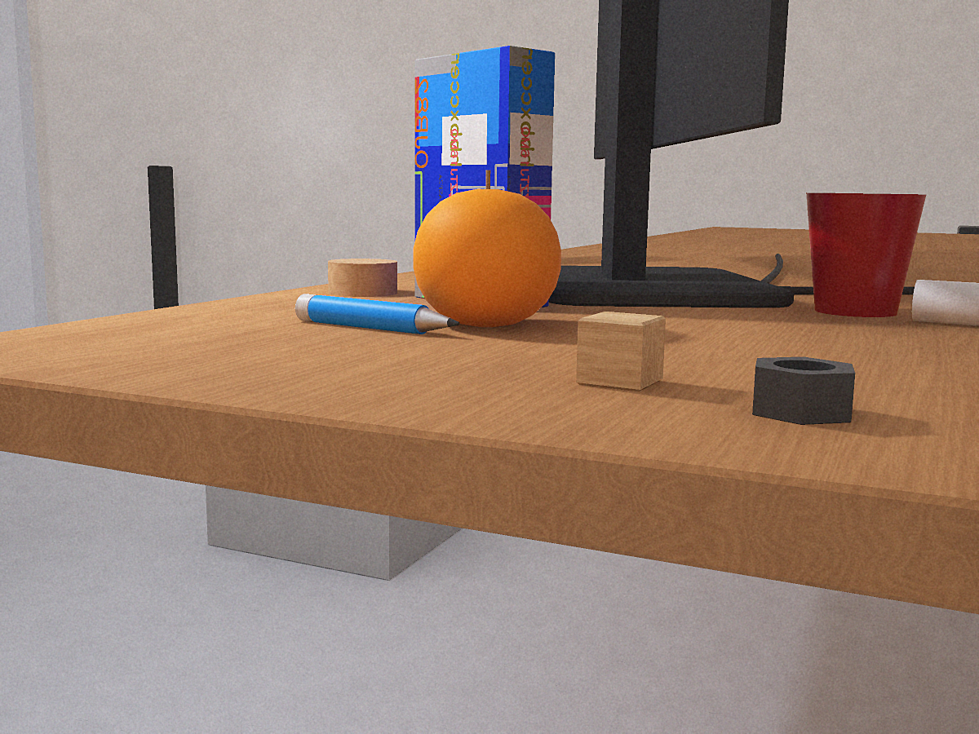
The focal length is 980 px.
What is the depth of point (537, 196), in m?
0.616
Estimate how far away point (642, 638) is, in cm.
156.9
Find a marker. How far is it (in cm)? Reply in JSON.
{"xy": [370, 314], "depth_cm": 51.8}
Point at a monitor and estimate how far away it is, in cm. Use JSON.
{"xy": [667, 102], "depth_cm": 65.9}
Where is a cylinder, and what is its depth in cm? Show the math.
Location: (362, 277)
Opposite edges: (328, 277), (396, 277)
Size in the image = 396 − 328 = 68 px
Real size ≈ 4.8 cm
Distance = focal length × real size / size in the image = 980 × 4.8 / 68 = 69.2 cm
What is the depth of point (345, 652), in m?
1.510
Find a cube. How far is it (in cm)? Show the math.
Location: (620, 351)
Opposite edges: (577, 349), (663, 353)
Size in the image = √((663 − 577)² + (353 − 349)²) = 86 px
Real size ≈ 3.5 cm
Distance = focal length × real size / size in the image = 980 × 3.5 / 86 = 39.9 cm
